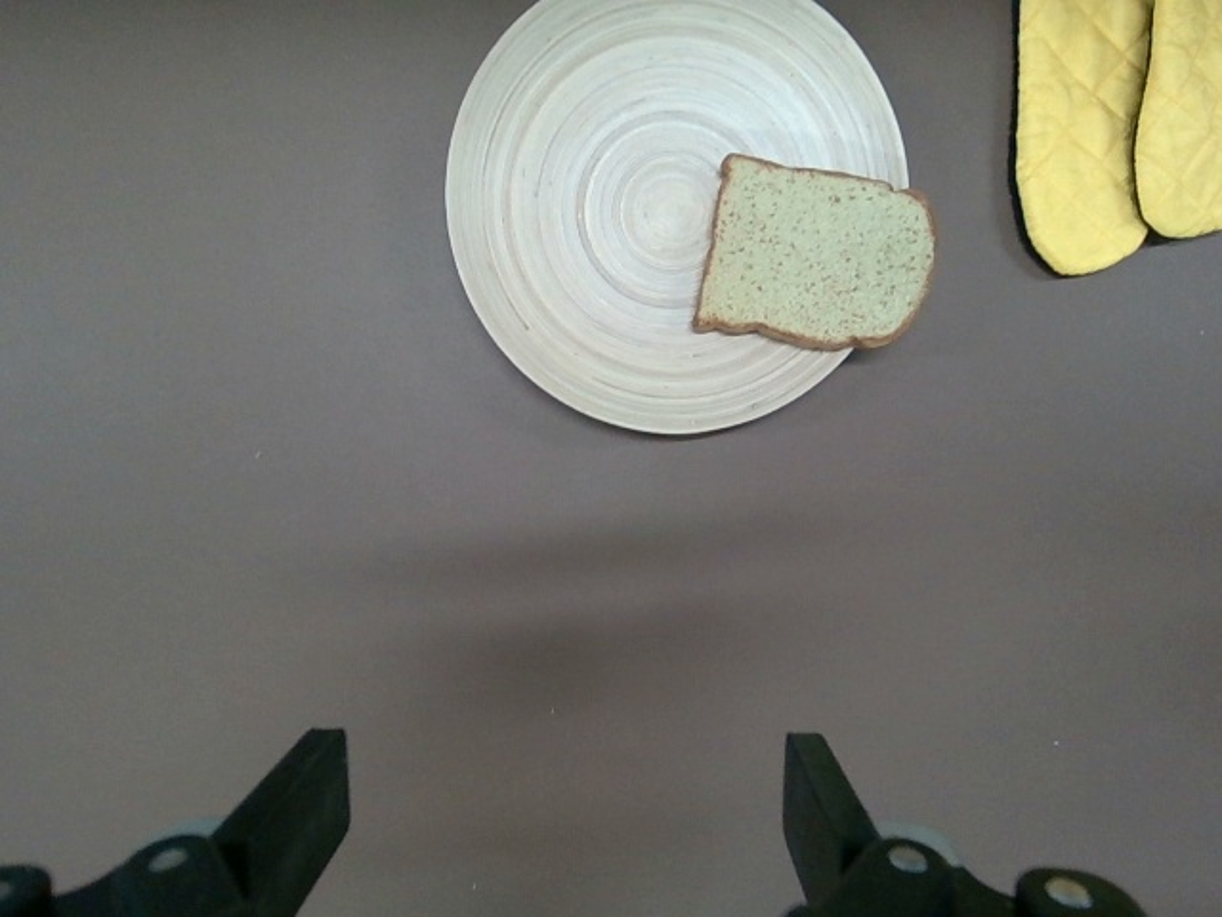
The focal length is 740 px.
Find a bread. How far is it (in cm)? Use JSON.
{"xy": [821, 256], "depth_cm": 47.8}
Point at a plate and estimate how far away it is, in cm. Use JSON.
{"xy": [604, 113], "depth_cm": 49.5}
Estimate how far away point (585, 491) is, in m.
0.533
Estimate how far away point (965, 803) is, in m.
0.565
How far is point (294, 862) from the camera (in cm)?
12.5
